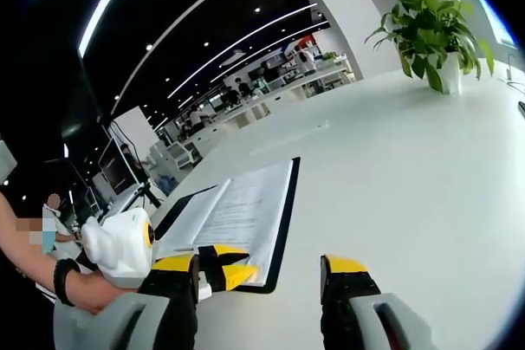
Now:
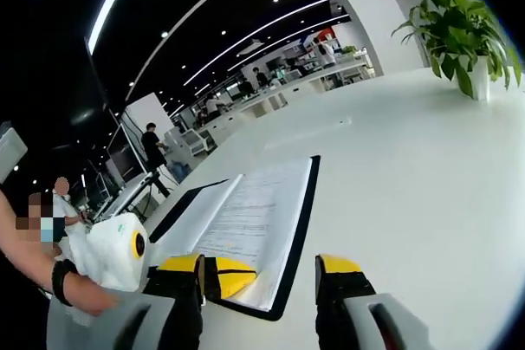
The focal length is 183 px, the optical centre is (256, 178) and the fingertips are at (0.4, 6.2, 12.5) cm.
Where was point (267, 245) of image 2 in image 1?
[257, 234]
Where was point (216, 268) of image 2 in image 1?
[215, 252]
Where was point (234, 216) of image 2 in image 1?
[226, 213]
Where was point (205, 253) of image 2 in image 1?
[204, 245]
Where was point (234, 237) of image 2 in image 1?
[227, 231]
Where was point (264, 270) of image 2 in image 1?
[256, 253]
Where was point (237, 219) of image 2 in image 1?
[229, 216]
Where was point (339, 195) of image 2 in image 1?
[317, 188]
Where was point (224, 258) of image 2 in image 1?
[222, 245]
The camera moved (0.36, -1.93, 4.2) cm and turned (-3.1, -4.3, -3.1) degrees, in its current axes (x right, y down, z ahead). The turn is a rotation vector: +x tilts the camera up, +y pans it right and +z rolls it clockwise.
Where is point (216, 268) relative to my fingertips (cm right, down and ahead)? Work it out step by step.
In image 1: (215, 252)
Lens distortion: too large to triangulate
Depth ≈ 18.8 cm
Right of the camera ≈ -4.7 cm
Down from the camera ≈ 10.2 cm
Offset = (right, down, depth) - fingertips = (-4.7, 10.2, 18.8) - (0.4, 6.2, 12.5) = (-5.1, 4.0, 6.3) cm
Between the fingers? no
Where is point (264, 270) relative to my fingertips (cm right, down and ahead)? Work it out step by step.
In image 1: (256, 253)
Lens distortion: too large to triangulate
Depth ≈ 19.7 cm
Right of the camera ≈ 0.9 cm
Down from the camera ≈ 10.9 cm
Offset = (right, down, depth) - fingertips = (0.9, 10.9, 19.7) - (0.4, 6.2, 12.5) = (0.5, 4.7, 7.2) cm
Between the fingers? no
